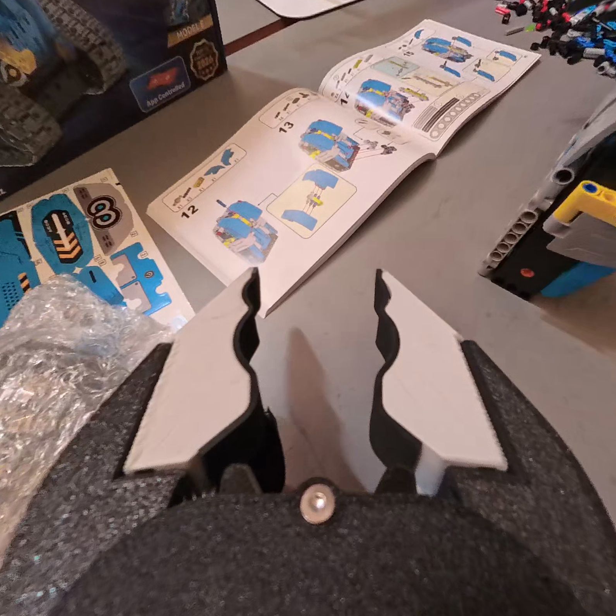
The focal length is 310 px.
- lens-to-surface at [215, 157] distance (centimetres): 24.0
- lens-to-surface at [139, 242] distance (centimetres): 21.9
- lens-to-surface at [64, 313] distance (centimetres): 16.5
